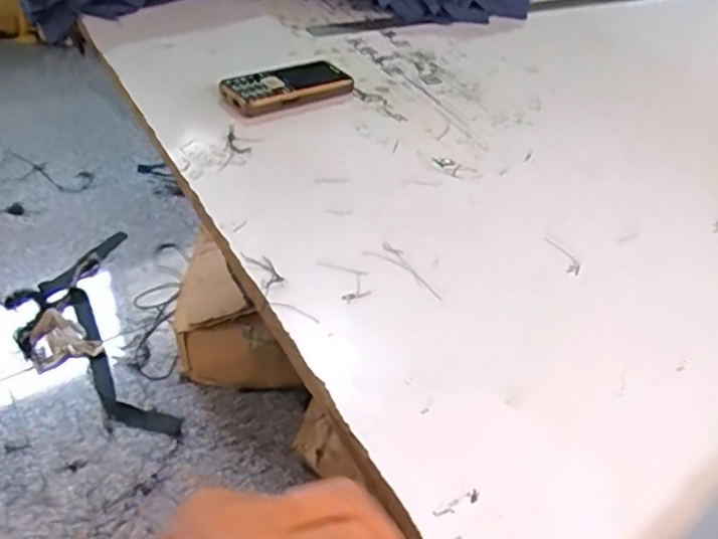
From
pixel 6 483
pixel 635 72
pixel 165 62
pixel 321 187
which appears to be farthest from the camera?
pixel 6 483

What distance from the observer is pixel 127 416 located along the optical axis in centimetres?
128.4

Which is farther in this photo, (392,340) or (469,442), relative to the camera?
(392,340)

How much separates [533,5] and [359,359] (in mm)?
763

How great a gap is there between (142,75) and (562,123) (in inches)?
17.45

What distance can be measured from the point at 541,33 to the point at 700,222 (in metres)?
0.42

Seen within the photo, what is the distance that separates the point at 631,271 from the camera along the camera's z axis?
18.97 inches

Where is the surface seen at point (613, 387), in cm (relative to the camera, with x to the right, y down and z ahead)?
(15.2, 7.1, 38.8)

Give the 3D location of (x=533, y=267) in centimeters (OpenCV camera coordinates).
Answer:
(12.6, -0.1, 47.1)

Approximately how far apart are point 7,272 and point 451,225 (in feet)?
4.73

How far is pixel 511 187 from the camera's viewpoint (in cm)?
55.6

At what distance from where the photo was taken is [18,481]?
1151 millimetres

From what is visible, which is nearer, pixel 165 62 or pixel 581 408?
pixel 581 408

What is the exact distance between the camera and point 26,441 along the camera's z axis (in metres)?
1.21

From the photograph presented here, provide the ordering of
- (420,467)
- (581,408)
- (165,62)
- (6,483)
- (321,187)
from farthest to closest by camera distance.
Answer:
(6,483)
(165,62)
(321,187)
(581,408)
(420,467)

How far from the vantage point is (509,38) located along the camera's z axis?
0.83 m

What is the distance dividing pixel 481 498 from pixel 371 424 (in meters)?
0.07

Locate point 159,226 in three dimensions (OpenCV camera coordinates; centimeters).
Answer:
(-54.3, -11.6, 177.0)

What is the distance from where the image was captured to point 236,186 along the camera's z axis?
0.52 meters

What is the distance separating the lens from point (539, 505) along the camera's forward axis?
0.32m

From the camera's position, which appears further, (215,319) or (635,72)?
(215,319)

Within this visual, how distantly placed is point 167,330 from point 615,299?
1.16m

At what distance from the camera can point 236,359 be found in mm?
1288
